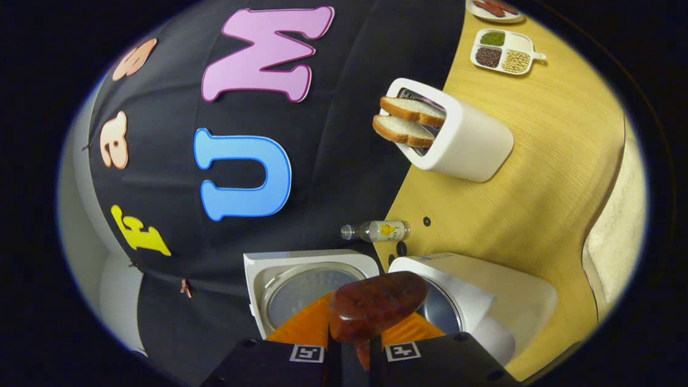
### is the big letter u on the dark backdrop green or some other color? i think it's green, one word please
blue

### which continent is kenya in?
africa

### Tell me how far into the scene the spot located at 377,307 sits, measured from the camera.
7.5 cm.

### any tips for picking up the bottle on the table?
grip it gently around the body

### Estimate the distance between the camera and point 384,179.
62.8 cm.

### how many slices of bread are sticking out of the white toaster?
two slices

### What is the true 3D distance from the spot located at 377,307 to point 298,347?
4.2 cm.

